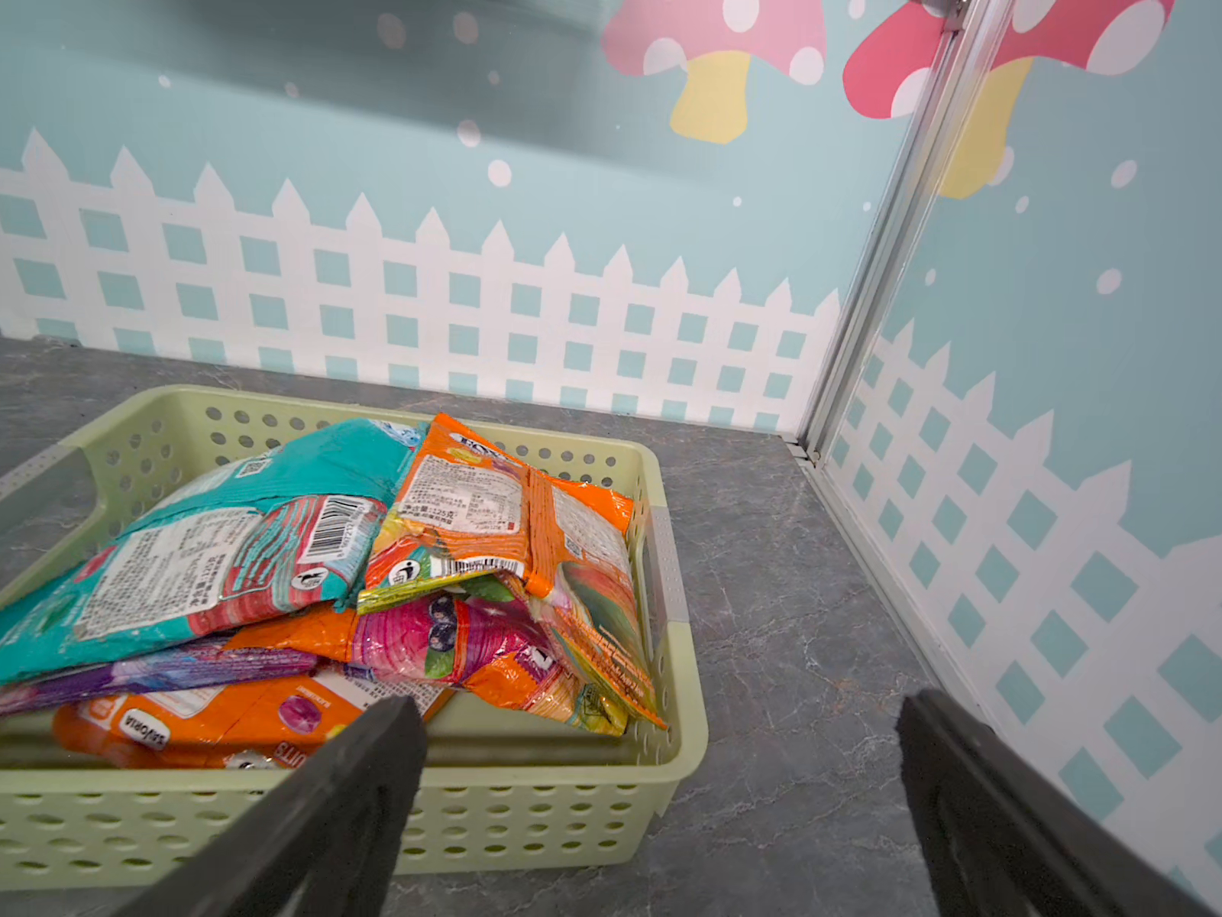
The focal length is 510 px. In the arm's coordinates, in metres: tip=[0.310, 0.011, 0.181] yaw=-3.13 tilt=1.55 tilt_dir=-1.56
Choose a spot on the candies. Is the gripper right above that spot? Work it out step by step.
Candies: pixel (381, 571)
Where the gripper would land: below the picture
Offset right in the picture ≈ -0.096 m
Offset up in the picture ≈ 0.086 m
Picture right, in the arm's axes = (cos(yaw), sin(yaw)) = (cos(-3.13), sin(-3.13)) = (-1.000, -0.012)
Picture up, in the arm's axes = (-sin(yaw), cos(yaw)) = (0.012, -1.000)
Move = offset right × picture right + offset up × picture up = -0.096 × (-1.000, -0.012) + 0.086 × (0.012, -1.000) = (0.097, -0.085) m
Goal = tip + move = (0.310, 0.011) + (0.097, -0.085) = (0.407, -0.074) m
Length of the move = √(0.097² + (-0.085)²) = 0.129 m
Lined up (within 0.02 m)? 0.129 ≥ 0.02, so no
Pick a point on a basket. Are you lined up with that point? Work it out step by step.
Basket: pixel (493, 801)
Where the gripper would land: below the picture
Offset right in the picture ≈ -0.040 m
Offset up in the picture ≈ 0.043 m
Picture right, in the arm's axes = (cos(yaw), sin(yaw)) = (cos(-3.13), sin(-3.13)) = (-1.000, -0.012)
Picture up, in the arm's axes = (-sin(yaw), cos(yaw)) = (0.012, -1.000)
Move = offset right × picture right + offset up × picture up = -0.040 × (-1.000, -0.012) + 0.043 × (0.012, -1.000) = (0.041, -0.043) m
Goal = tip + move = (0.310, 0.011) + (0.041, -0.043) = (0.351, -0.032) m
Length of the move = √(0.041² + (-0.043)²) = 0.059 m
Lined up (within 0.02 m)? 0.059 ≥ 0.02, so no
